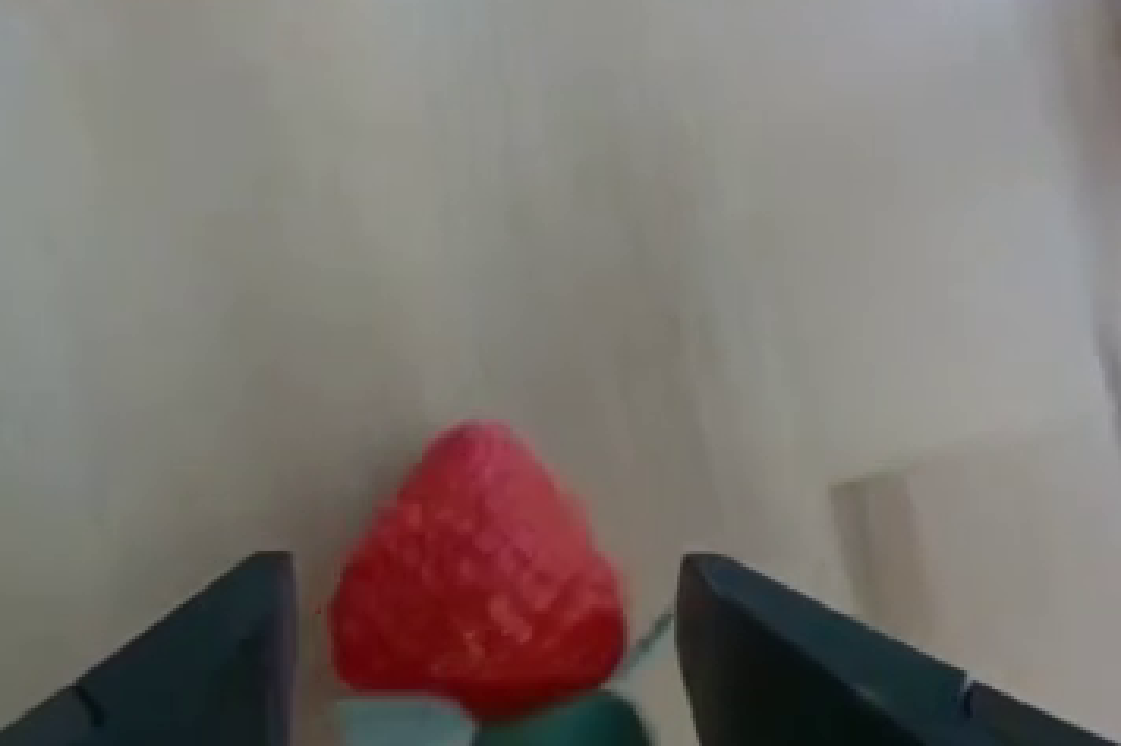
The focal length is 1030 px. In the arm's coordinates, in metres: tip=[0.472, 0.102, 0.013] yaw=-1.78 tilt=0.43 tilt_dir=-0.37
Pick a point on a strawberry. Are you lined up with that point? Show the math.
Strawberry: pixel (477, 599)
Going straight down, the gripper lands at: (517, 603)
Gap right in the image ≈ -0.005 m
Gap up in the image ≈ 0.001 m
Image right, in the arm's axes = (cos(yaw), sin(yaw)) = (cos(-1.78), sin(-1.78)) = (-0.208, -0.978)
Image up, in the arm's axes = (-sin(yaw), cos(yaw)) = (0.978, -0.208)
Move = gap right × image right + gap up × image up = -0.005 × (-0.208, -0.978) + 0.001 × (0.978, -0.208) = (0.002, 0.005) m
New position = tip + move = (0.472, 0.102) + (0.002, 0.005) = (0.474, 0.107) m
Length of the move = √(0.002² + 0.005²) = 0.005 m
Lined up (within 0.02 m)? 0.005 < 0.02, so yes
